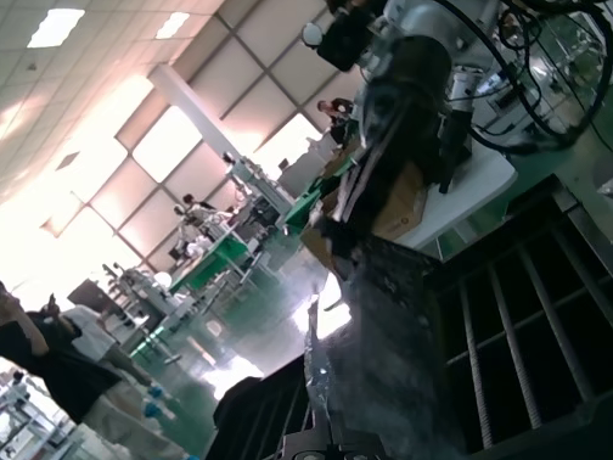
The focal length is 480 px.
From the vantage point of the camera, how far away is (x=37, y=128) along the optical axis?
243.31 inches

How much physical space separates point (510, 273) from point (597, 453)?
0.26 m

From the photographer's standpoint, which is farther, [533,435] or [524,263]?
[524,263]

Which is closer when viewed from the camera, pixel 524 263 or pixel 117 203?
pixel 524 263

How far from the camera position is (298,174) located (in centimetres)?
731.4

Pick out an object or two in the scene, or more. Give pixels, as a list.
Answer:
- bag [387, 323]

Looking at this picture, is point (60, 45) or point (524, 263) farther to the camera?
point (60, 45)

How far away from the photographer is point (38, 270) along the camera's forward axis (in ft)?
23.94

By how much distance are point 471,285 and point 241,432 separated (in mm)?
390

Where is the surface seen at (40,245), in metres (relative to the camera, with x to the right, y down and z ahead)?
(-4.176, 0.238, 7.353)

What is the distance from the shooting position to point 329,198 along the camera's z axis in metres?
1.47

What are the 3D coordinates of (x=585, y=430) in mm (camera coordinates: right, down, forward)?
(165, 119, 280)

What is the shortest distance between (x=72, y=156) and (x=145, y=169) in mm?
1156

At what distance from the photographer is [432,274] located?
0.60m

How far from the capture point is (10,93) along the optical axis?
5176 mm

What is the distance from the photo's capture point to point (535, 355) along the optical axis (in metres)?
0.40

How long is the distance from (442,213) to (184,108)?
704.0 centimetres

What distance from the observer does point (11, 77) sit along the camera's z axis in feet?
16.33
